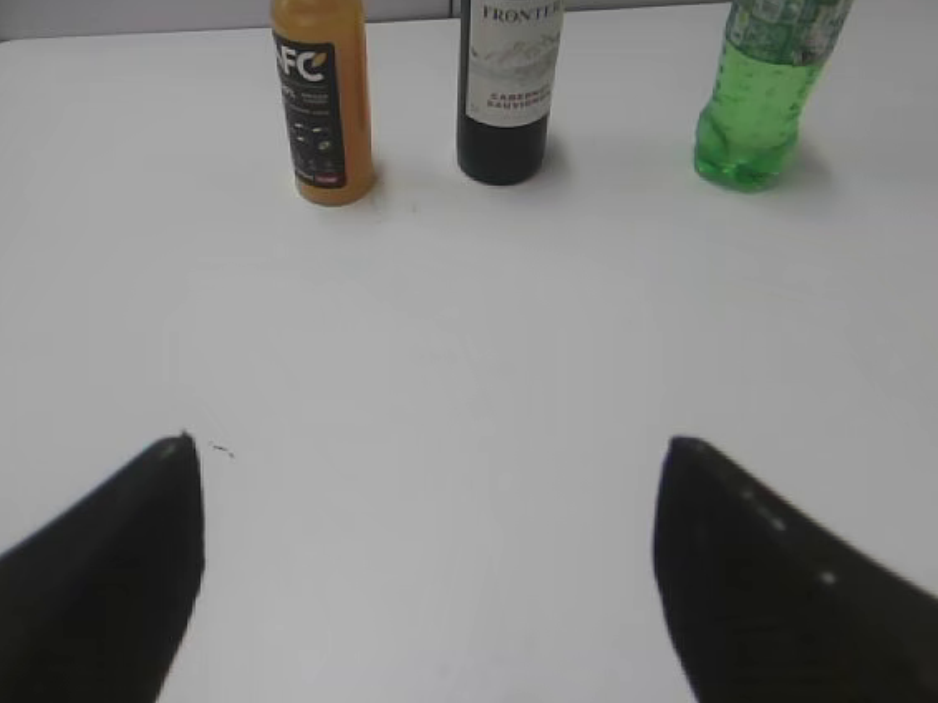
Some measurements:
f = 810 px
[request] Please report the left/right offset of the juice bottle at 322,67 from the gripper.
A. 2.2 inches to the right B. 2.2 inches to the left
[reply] B.
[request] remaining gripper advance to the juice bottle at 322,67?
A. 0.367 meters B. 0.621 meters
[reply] A.
